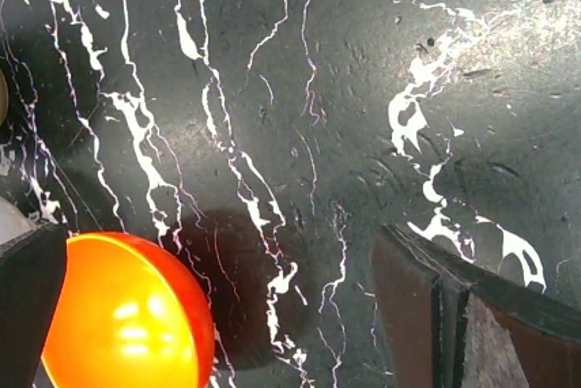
- sideways move to the red bowl @ 131,338: Left: 0.059 m
- jaw tips to the red bowl @ 131,338 forward along the tool axis: 0.043 m
